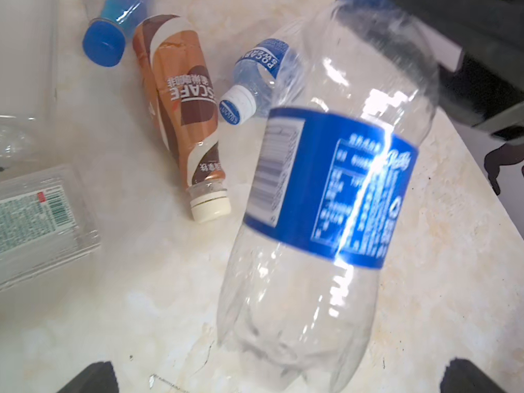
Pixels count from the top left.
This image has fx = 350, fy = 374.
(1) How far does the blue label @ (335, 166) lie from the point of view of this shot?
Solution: ~4.2 inches
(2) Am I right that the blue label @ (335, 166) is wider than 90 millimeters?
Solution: no
